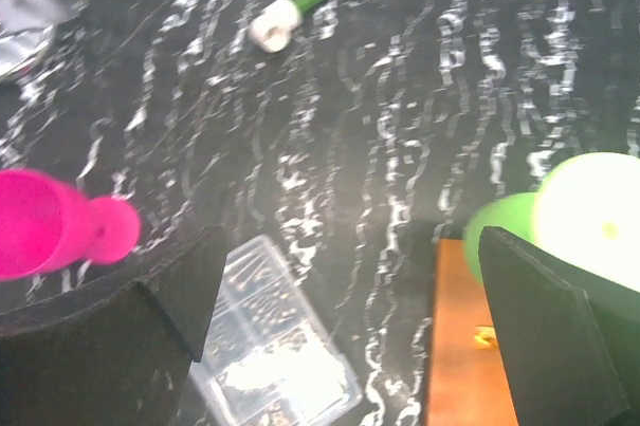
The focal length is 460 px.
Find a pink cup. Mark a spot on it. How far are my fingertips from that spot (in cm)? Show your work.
Where the fingertips would meet: pixel (351, 235), depth ≈ 14.9 cm
Pink cup: pixel (28, 225), depth ≈ 40.3 cm
Forward = object depth − fingertip depth = 40.3 − 14.9 = 25.4 cm
Right of the fingertips ≈ -29.0 cm
Down from the fingertips ≈ 2.4 cm
Total distance = √(forward² + right² + down²) = √(25.4² + (-29.0)² + 2.4²) = 38.6 cm
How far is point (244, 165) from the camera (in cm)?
53.1
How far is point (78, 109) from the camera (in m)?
0.522
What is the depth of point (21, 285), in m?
0.489
